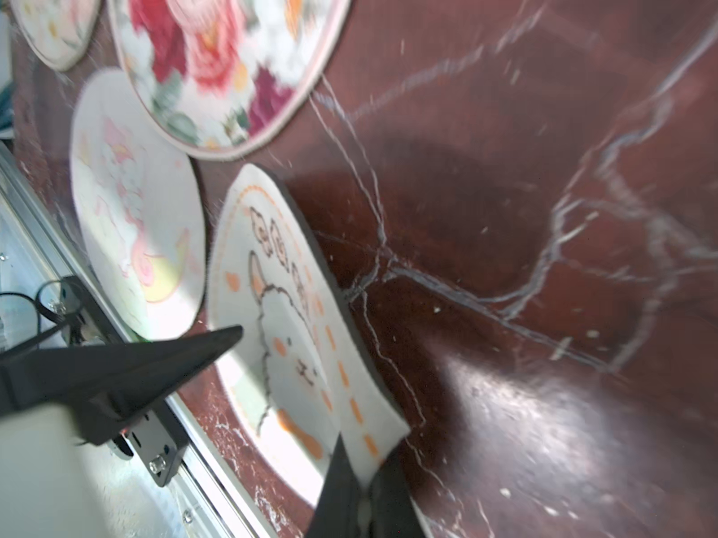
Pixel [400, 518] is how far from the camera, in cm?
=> Roughly 6.1 cm.
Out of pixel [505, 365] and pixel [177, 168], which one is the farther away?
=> Pixel [177, 168].
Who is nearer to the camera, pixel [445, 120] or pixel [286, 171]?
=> Pixel [445, 120].
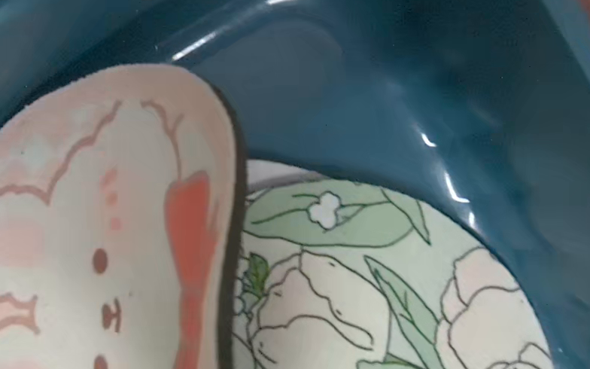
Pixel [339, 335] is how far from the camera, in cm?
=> Roughly 18.7 cm.
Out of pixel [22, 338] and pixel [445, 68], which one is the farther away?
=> Pixel [445, 68].
